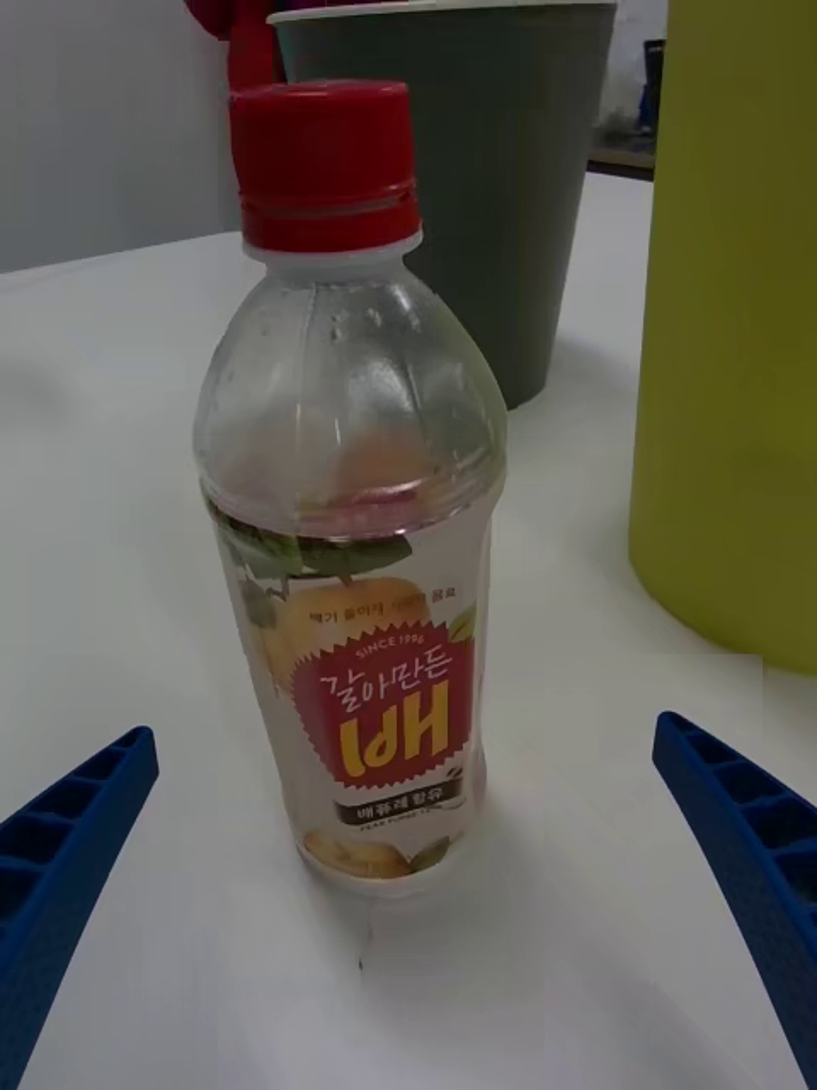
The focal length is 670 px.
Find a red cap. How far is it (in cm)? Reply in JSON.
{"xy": [324, 166], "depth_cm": 10.1}
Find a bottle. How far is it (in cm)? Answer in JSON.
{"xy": [356, 493], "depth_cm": 12.0}
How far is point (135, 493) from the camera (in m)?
0.39
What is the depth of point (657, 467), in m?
0.28
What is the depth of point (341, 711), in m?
0.15
